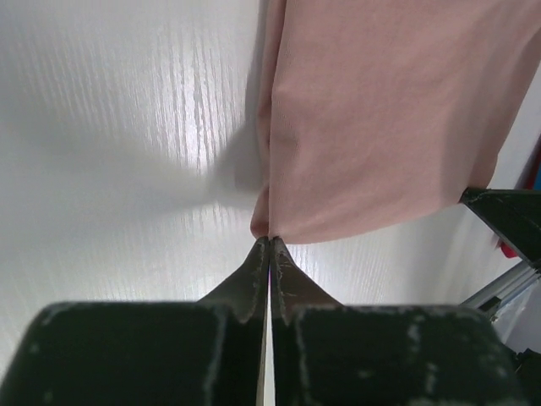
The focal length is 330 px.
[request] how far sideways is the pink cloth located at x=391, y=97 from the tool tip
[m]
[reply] Right 0.073 meters.
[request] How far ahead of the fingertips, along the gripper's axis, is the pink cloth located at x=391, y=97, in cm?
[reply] ~9.0 centimeters.
